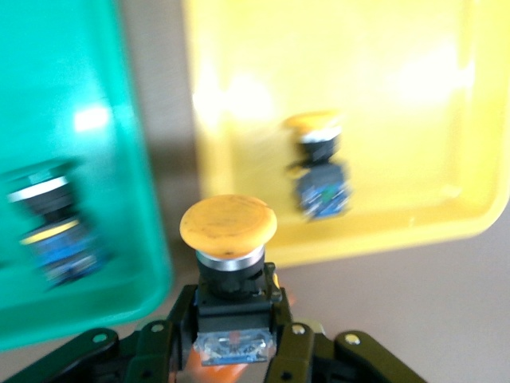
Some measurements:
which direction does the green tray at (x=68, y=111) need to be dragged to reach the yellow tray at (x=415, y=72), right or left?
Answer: right
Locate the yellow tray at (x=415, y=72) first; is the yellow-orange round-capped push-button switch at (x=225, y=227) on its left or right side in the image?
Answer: left
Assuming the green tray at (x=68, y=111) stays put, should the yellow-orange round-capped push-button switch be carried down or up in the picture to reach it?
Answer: up
